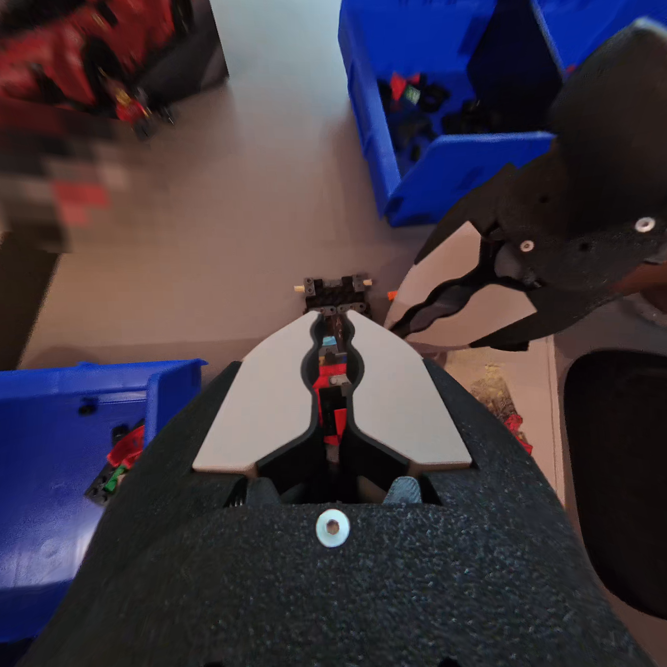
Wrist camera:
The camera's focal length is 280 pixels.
Input: What's the z-distance of the spot at column 643, row 516 from the camera?
(1) 0.198 metres (2) 0.432 metres (3) 0.946 metres
Output: (1) 0.198 metres
Input: Camera-to-spot at column 431, row 17 range?
(1) 0.263 metres (2) 0.416 metres
Output: (1) 0.263 metres
Input: Please tell me the depth of the spot at column 259, row 590 as seen from the camera.
(1) 0.182 metres (2) 0.376 metres (3) 0.088 metres (4) 0.043 metres
Output: (4) 0.043 metres
Input: please estimate depth for the spot at column 107, row 449
(1) 0.098 metres (2) 0.190 metres (3) 0.026 metres (4) 0.051 metres
Output: (2) 0.190 metres
Input: distance the spot at column 187, row 210 and the spot at column 643, row 516
(1) 0.633 metres (2) 0.944 metres (3) 0.425 metres (4) 0.285 metres
Output: (3) 0.425 metres
Input: Tell me the distance from the viewpoint to the spot at column 187, row 210.
(1) 0.248 metres (2) 0.066 metres (3) 0.128 metres (4) 0.034 metres
Output: (1) 0.248 metres
Input: Tell me the distance from the viewpoint to the spot at column 353, row 72.
(1) 0.115 metres (2) 0.246 metres
Output: (2) 0.246 metres
Input: Distance from the spot at column 259, row 590 to the spot at column 65, row 6?
(1) 0.670 metres (2) 0.342 metres (3) 1.312 metres (4) 2.567 metres
Output: (2) 0.342 metres
